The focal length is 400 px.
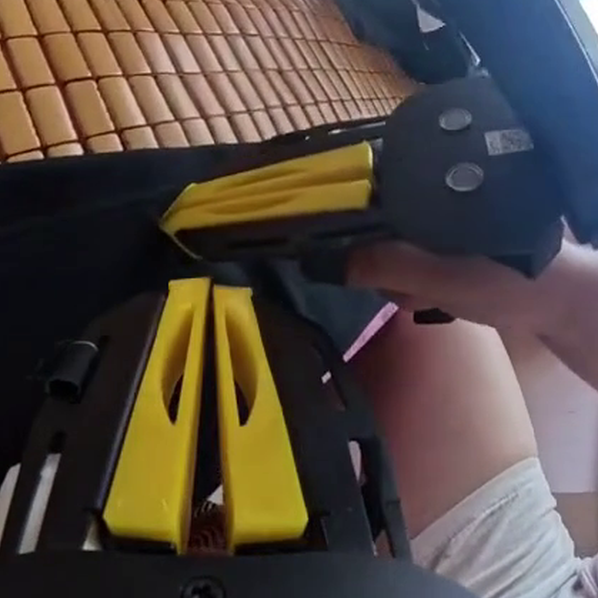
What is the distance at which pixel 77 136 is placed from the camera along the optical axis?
0.694 feet

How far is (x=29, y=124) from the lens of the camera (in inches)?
7.43

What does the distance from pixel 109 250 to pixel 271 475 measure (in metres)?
0.176

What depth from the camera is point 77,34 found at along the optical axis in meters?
0.219

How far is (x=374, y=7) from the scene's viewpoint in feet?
1.714

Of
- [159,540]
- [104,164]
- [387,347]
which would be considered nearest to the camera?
[159,540]

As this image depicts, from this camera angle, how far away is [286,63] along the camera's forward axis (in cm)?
38.8

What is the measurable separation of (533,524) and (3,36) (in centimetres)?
55.7

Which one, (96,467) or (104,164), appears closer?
(96,467)

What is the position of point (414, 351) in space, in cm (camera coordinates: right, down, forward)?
(12.9, 5.8, 44.3)

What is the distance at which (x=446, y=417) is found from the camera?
0.385 m

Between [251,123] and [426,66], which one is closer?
[251,123]

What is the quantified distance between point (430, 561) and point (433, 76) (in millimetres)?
683

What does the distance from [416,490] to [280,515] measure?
13.41 inches

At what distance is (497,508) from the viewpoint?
1.034 ft

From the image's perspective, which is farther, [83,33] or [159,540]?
[83,33]

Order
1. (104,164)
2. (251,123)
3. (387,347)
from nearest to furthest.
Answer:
(104,164) → (251,123) → (387,347)

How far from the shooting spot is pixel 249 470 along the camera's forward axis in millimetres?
71

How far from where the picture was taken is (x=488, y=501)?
322 mm

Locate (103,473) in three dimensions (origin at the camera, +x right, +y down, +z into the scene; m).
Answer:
(-0.034, 0.032, 0.063)

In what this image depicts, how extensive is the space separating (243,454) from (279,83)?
38.5 centimetres

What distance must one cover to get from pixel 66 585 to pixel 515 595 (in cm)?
36.6

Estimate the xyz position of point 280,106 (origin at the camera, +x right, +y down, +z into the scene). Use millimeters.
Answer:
(-13, -185, 364)
